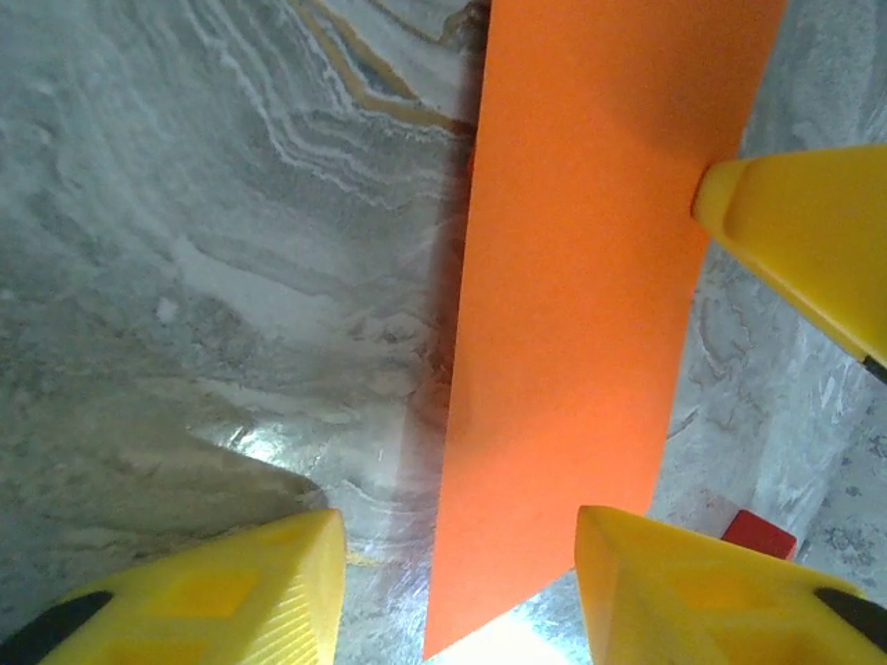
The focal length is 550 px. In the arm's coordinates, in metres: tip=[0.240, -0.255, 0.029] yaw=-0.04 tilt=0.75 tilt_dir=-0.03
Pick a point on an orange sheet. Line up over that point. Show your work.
Orange sheet: at (614, 97)
Going straight down, the gripper lands at: (400, 491)
Offset right in the picture ≈ 0.051 m
Offset up in the picture ≈ 0.068 m
Picture right, in the arm's axes = (cos(yaw), sin(yaw)) = (cos(-0.04), sin(-0.04)) = (0.999, -0.040)
Picture up, in the arm's axes = (-sin(yaw), cos(yaw)) = (0.040, 0.999)
Move = offset right · picture right + offset up · picture up = 0.051 · (0.999, -0.040) + 0.068 · (0.040, 0.999) = (0.054, 0.066) m
Target = tip + move = (0.240, -0.255) + (0.054, 0.066) = (0.294, -0.189) m
Length of the move = √(0.054² + 0.066²) = 0.085 m
Lined up already (within 0.02 m)? 0.085 ≥ 0.02, so no
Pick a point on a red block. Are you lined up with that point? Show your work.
Red block: at (750, 532)
Going straight down, the gripper lands at: (400, 491)
Offset right in the picture ≈ 0.222 m
Offset up in the picture ≈ -0.154 m
Picture right, in the arm's axes = (cos(yaw), sin(yaw)) = (cos(-0.04), sin(-0.04)) = (0.999, -0.040)
Picture up, in the arm's axes = (-sin(yaw), cos(yaw)) = (0.040, 0.999)
Move = offset right · picture right + offset up · picture up = 0.222 · (0.999, -0.040) + (-0.154) · (0.040, 0.999) = (0.216, -0.163) m
Target = tip + move = (0.240, -0.255) + (0.216, -0.163) = (0.456, -0.418) m
Length of the move = √(0.216² + (-0.163)²) = 0.271 m
Lined up (within 0.02 m)? 0.271 ≥ 0.02, so no
